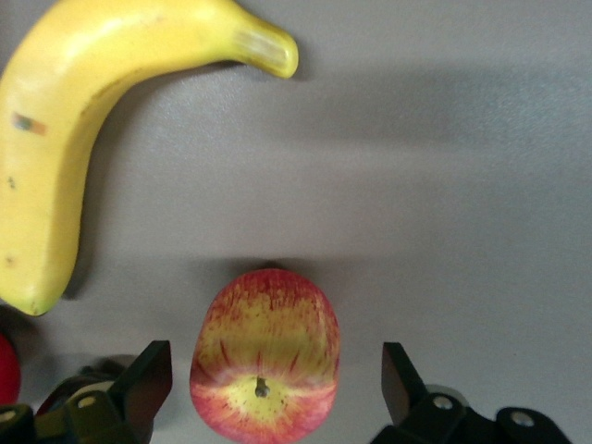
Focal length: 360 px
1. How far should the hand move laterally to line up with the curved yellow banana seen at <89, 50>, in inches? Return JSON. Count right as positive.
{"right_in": -2.7}
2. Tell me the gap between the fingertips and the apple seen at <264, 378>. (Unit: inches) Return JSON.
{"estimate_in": 0.9}
